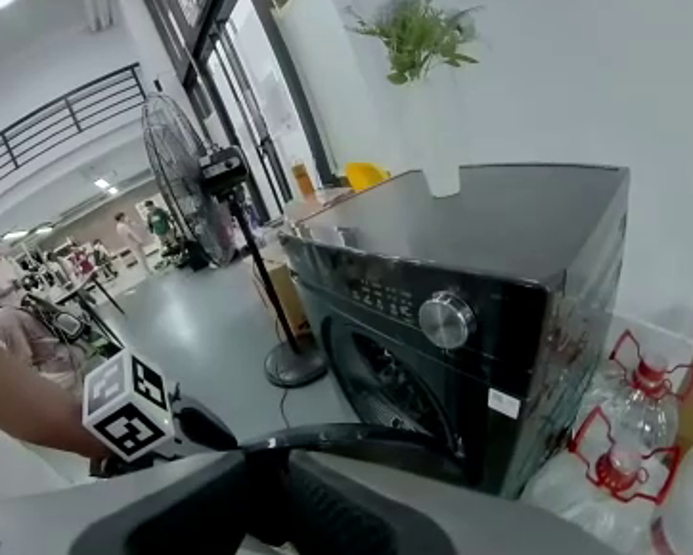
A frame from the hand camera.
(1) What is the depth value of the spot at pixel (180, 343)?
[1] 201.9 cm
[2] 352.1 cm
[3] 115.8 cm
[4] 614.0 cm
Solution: 1
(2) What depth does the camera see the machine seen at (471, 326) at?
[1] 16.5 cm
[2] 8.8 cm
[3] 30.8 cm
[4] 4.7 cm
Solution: 3
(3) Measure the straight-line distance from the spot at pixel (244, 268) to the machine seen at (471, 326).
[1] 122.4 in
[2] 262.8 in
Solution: 1
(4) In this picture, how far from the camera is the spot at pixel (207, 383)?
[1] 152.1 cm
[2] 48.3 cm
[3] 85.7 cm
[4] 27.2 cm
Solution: 1
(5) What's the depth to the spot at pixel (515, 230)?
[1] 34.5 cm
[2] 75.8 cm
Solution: 1
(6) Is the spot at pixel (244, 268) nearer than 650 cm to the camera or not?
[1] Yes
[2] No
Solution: 1
